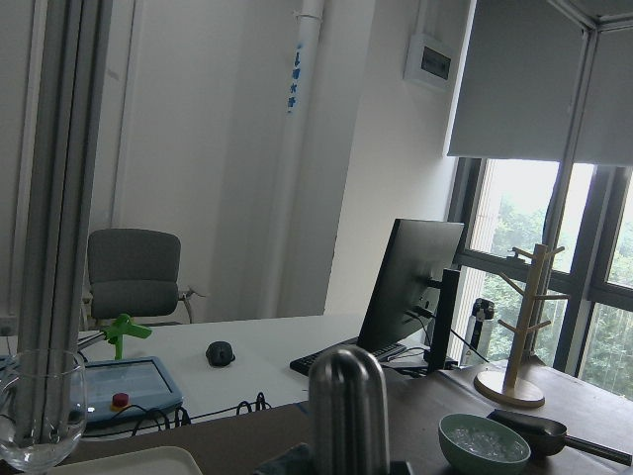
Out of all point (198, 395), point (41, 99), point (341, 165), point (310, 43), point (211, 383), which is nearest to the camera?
point (41, 99)

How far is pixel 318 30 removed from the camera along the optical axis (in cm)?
264.1

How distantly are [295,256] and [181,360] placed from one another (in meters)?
1.549

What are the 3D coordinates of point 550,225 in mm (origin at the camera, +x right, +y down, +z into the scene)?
(663, -43, 1306)

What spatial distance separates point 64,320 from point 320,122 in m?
2.201

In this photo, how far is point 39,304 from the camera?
541 mm

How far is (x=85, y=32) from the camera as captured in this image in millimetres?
560

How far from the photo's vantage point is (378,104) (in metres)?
2.475

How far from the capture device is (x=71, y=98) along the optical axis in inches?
21.37

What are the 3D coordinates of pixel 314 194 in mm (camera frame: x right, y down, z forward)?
(-17, -258, 2598)

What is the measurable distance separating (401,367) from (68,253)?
0.931m

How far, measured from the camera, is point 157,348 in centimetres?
122.9

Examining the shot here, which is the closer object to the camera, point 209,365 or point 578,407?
point 578,407

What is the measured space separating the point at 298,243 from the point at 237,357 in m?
1.456

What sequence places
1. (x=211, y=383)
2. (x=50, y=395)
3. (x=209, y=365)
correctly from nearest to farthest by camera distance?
(x=50, y=395) → (x=211, y=383) → (x=209, y=365)

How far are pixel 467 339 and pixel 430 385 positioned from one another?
0.390 m

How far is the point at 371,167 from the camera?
8.246ft

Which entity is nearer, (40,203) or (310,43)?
(40,203)

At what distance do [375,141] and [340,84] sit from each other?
0.358 m

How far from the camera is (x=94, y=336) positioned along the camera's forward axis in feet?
3.388

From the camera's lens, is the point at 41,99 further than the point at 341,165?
No

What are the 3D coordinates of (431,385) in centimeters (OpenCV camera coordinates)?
(25.3, 32.0, 101.5)

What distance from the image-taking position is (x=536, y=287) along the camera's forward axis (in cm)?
101.1
